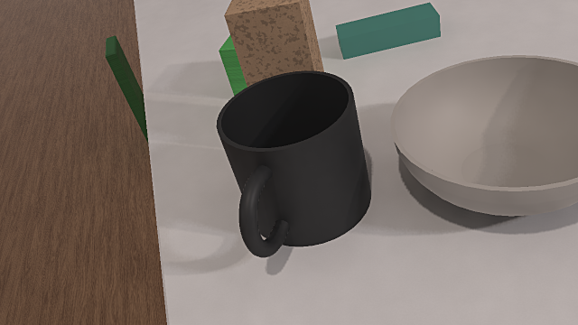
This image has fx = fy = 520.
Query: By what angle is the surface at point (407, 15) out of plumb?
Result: 90 degrees.
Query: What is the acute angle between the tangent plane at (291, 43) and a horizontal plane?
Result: 90 degrees.
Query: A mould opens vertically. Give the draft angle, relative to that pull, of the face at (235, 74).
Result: 0 degrees.
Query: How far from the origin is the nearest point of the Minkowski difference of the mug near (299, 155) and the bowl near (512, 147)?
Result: 18 mm.
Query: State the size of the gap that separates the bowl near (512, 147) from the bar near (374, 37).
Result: 138 mm.
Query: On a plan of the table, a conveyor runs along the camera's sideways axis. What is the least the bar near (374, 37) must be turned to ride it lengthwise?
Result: 3 degrees.
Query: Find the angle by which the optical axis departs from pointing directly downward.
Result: 53 degrees.
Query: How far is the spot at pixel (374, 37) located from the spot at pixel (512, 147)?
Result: 194 mm.
